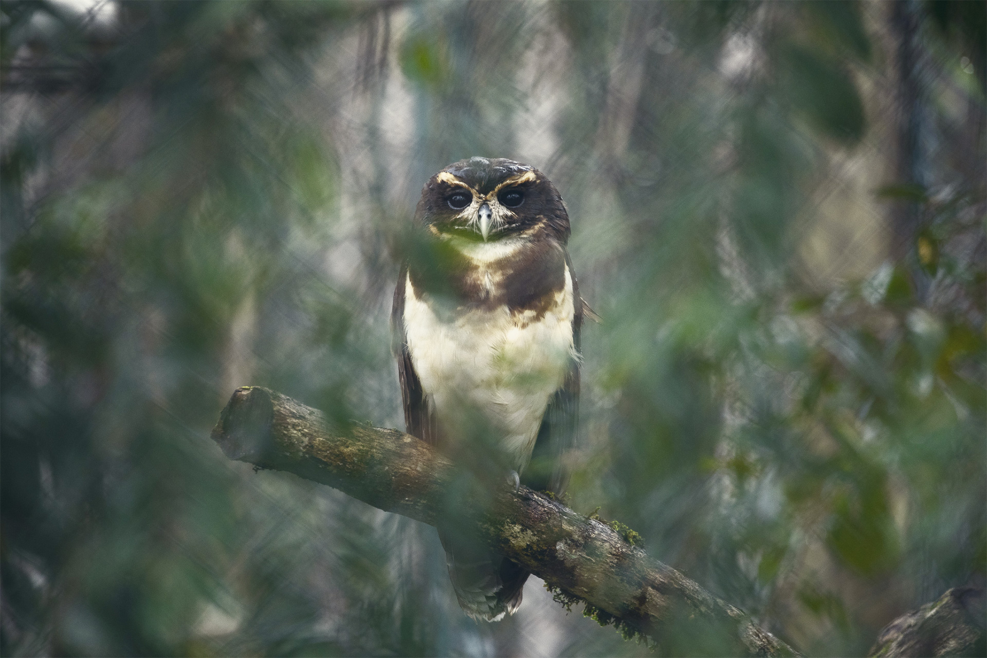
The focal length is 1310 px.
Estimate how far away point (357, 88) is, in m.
0.898
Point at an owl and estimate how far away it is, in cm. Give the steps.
Pixel: (491, 346)
Edge pixels: (487, 161), (494, 619)
Apparent span = sqrt((494 - 487)^2 + (619 - 161)^2) = 458 px
Physical span: about 43.0 cm
Distance from the camera = focal length * physical span / apparent span = 1310 * 43.0 / 458 = 123.0 cm
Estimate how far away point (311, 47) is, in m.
0.831
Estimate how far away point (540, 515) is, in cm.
110.8
